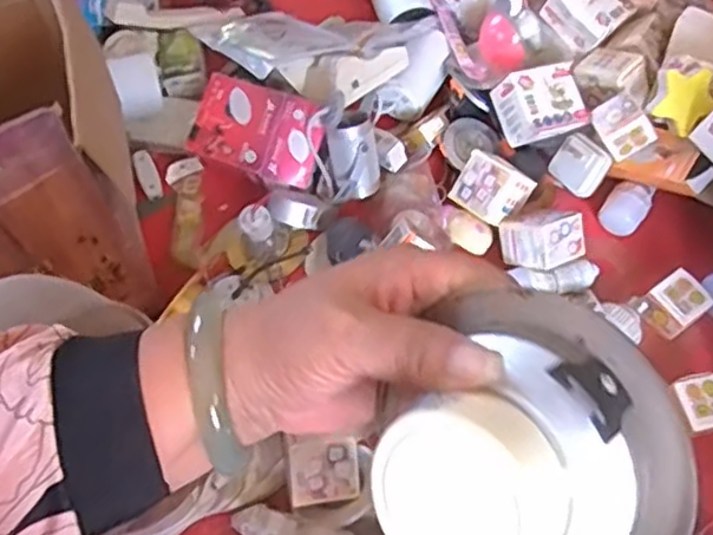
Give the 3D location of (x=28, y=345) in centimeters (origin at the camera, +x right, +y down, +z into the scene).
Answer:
(-13.4, 3.2, 31.4)

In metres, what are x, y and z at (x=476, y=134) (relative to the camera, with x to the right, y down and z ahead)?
(0.150, -0.168, 0.952)

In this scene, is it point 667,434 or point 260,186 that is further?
point 260,186

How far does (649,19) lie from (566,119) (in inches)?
7.86

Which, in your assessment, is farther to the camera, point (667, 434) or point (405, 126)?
point (405, 126)

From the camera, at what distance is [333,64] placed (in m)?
0.897

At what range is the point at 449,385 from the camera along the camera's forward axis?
250 millimetres

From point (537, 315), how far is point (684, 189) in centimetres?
70.6

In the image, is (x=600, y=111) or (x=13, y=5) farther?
(x=600, y=111)

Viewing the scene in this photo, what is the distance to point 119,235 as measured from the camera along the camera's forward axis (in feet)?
2.235

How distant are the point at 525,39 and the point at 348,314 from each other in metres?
0.771

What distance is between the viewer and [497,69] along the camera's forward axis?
936mm

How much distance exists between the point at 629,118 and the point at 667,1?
0.207m

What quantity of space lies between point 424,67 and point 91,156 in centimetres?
51.0

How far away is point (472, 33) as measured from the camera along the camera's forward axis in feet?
3.242

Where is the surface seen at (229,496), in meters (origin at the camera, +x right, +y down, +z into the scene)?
(-0.123, 0.222, 0.753)

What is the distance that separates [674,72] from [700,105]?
48 mm

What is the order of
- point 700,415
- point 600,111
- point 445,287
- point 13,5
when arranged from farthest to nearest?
point 600,111, point 700,415, point 13,5, point 445,287

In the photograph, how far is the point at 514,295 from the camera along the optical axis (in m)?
0.270

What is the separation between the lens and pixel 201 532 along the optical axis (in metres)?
0.778

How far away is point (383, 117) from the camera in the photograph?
99.0 cm

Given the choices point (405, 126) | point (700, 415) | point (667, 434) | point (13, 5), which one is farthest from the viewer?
point (405, 126)

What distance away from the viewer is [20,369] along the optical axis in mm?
302
